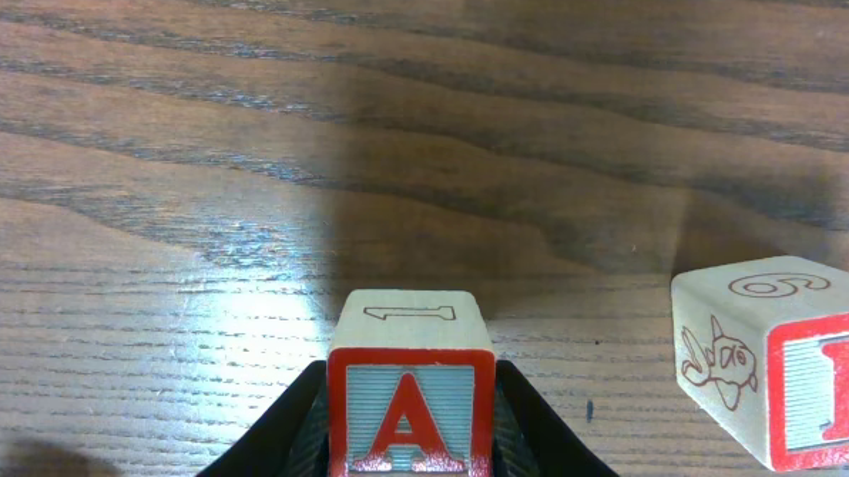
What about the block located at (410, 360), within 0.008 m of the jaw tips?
No.
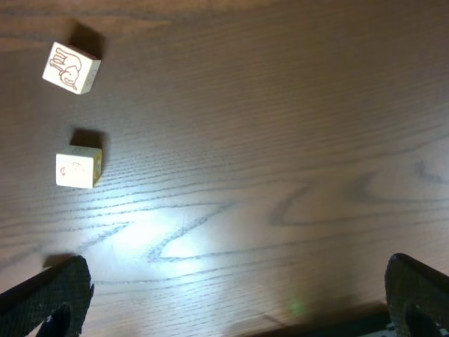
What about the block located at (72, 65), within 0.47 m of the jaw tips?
Yes.
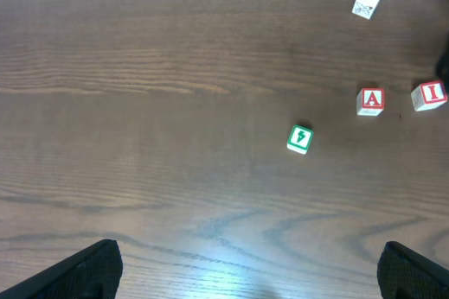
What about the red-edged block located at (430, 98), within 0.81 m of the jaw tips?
Yes.
